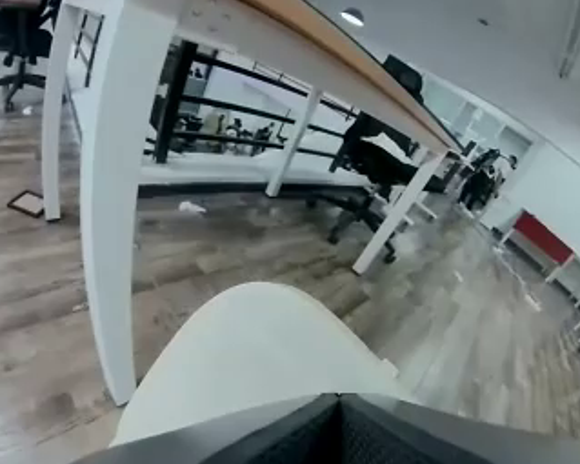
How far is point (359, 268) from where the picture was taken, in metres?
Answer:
Approximately 1.355m.
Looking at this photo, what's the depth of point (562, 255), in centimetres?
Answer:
The camera is 331.7cm from point (562, 255).
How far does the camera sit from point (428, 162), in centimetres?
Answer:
Approximately 107.1cm.
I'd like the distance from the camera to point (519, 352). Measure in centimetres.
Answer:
Point (519, 352) sits about 133.7cm away.
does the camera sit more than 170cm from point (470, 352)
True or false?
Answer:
False
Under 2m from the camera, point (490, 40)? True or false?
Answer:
False
